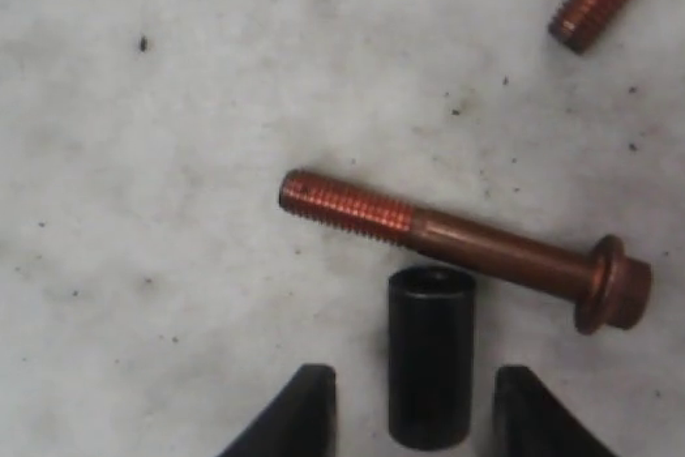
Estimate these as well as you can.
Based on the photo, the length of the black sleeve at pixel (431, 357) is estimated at 38 mm.
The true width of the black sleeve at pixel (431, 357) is 17 mm.
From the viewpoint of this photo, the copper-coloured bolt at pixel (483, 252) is 124 mm away.
